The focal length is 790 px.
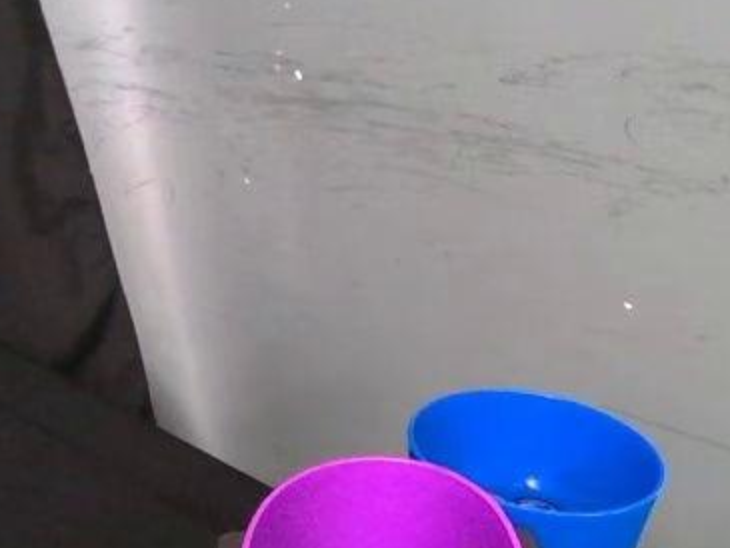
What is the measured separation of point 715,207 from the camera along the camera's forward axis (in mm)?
518

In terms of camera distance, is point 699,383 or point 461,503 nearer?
point 461,503

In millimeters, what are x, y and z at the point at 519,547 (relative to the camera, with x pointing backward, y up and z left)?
(-149, -52, -29)

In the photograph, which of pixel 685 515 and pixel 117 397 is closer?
pixel 685 515

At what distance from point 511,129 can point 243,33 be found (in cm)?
29.1

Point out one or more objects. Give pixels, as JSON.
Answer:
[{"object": "blue cup", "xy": [561, 475]}]

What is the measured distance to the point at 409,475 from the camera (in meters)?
0.17

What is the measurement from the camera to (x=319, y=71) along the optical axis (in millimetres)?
696

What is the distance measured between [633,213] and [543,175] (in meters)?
0.07

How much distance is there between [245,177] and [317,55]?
0.555 ft

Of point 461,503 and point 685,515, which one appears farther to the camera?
point 685,515

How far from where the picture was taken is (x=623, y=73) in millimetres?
527

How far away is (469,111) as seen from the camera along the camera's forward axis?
0.61m

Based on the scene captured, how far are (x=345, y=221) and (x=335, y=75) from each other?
5.22 inches

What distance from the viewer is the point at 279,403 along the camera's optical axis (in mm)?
916

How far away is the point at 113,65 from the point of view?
888 mm

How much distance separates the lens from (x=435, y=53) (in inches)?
24.16

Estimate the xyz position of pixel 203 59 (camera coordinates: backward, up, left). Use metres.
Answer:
(-0.789, 0.215, 0.163)
